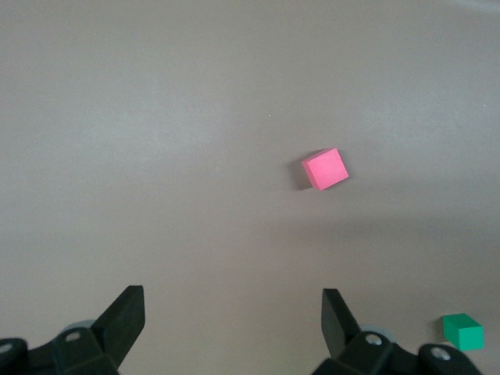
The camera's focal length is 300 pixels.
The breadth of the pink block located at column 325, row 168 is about 2.6 inches.
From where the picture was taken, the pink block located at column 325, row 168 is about 21.9 inches away.
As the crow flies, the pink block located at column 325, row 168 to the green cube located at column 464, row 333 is 17.6 inches.
